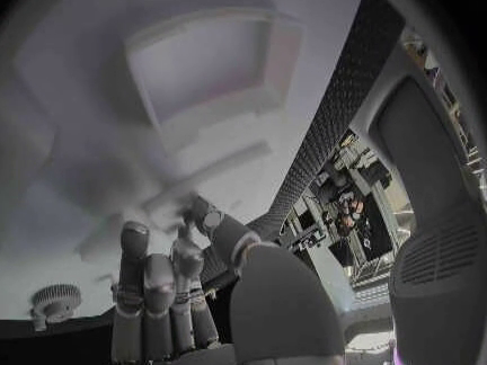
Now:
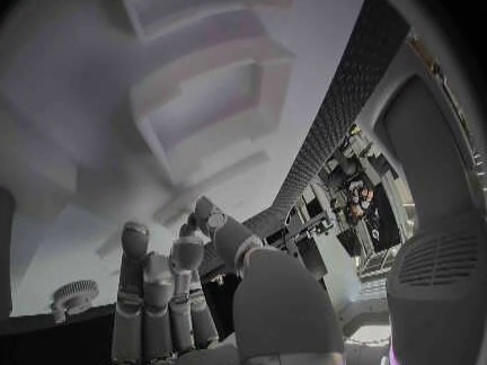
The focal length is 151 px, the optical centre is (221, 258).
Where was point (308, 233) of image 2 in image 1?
[301, 245]
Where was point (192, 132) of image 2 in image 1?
[190, 103]
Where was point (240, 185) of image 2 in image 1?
[240, 179]
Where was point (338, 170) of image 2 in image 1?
[329, 182]
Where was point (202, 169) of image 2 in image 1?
[199, 155]
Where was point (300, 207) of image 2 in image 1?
[292, 220]
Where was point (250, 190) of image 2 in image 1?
[249, 189]
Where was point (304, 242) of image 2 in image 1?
[298, 254]
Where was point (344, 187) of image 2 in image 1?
[335, 199]
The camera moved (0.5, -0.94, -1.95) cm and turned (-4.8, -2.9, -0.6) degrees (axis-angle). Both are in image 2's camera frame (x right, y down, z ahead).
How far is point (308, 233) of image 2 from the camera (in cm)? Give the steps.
In image 1: (301, 245)
Lens distortion: too large to triangulate
Depth by eye ≈ 134.0 cm
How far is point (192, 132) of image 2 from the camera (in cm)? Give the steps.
In image 1: (190, 103)
Lens distortion: too large to triangulate
Depth by eye ≈ 7.6 cm
